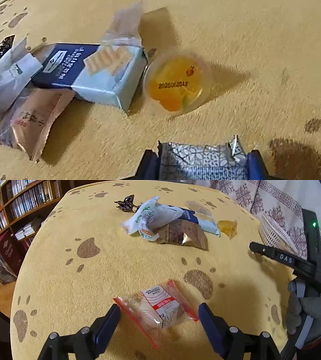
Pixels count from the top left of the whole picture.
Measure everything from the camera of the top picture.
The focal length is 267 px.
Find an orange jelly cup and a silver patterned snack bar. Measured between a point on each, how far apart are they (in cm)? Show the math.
Orange jelly cup: at (176, 82), depth ≈ 17.1 cm
Silver patterned snack bar: at (202, 169), depth ≈ 11.8 cm
Offset across the image ≈ 4.4 cm
Depth offset = 17.1 − 11.8 = 5.3 cm
Straight-line distance = √(offset across the image² + depth offset²) = √(4.4² + 5.3²) = 6.9 cm
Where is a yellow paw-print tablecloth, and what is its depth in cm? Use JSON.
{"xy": [289, 15], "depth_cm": 23.7}
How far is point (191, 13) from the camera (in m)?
0.263
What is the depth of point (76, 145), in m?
0.177
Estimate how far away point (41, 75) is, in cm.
21.5
